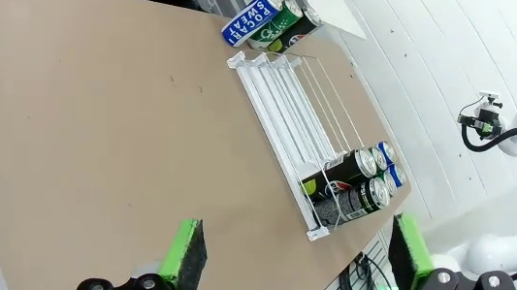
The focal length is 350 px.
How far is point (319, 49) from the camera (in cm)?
107.6
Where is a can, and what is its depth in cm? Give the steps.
Position in the image: (267, 6)
Endpoints: (242, 9), (259, 28)
Size in pixels = √((259 - 242)² + (28 - 9)²) = 25 px
True size ≈ 5.1 cm
Depth = focal length × true size / size in pixels = 350 × 5.1 / 25 = 71.4 cm
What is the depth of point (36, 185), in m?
0.328
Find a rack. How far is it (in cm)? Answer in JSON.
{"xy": [292, 101], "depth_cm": 78.5}
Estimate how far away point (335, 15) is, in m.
1.459
